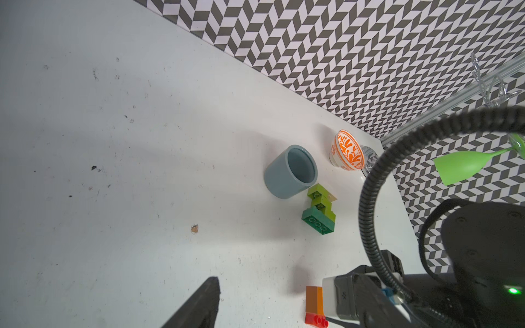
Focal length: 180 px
Could you estimate how far the grey-blue cup located at (283, 175) is from the camera?
(1) 2.7 in (2) 12.4 in (3) 5.8 in (4) 1.2 in
(2) 12.4 in

the grey-blue cup located at (283, 175), width
(1) 4.2 in (2) 2.8 in
(2) 2.8 in

how long is the grey-blue cup located at (283, 175)
(1) 11.9 in (2) 20.4 in (3) 7.0 in (4) 4.1 in
(4) 4.1 in

